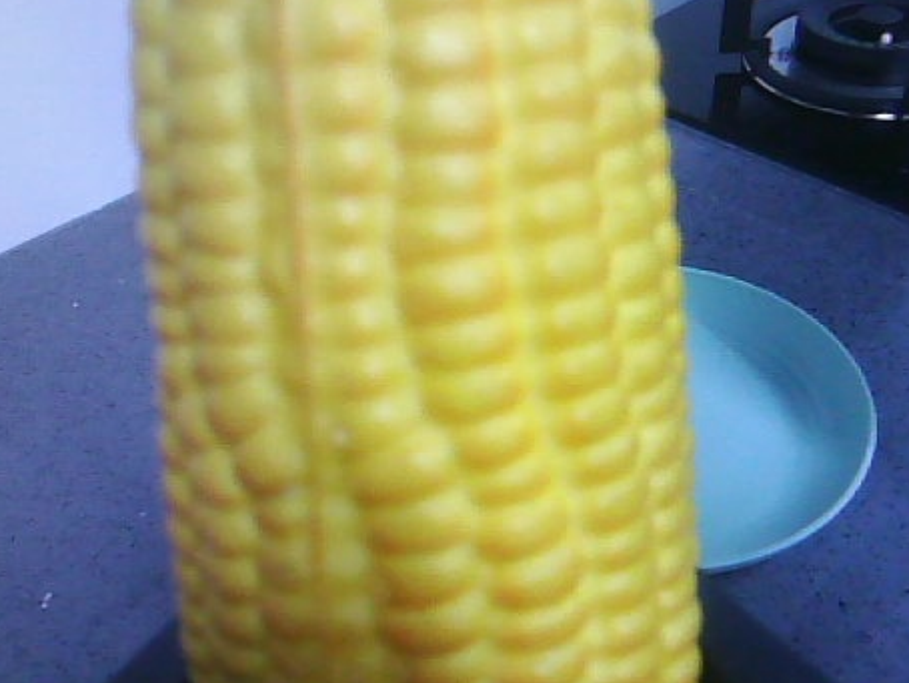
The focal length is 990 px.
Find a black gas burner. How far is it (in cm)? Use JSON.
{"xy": [873, 51], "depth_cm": 70.7}
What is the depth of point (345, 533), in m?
0.076
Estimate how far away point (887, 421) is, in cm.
51.3
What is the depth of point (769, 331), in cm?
54.0
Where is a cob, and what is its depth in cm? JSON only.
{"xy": [411, 235], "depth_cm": 7.1}
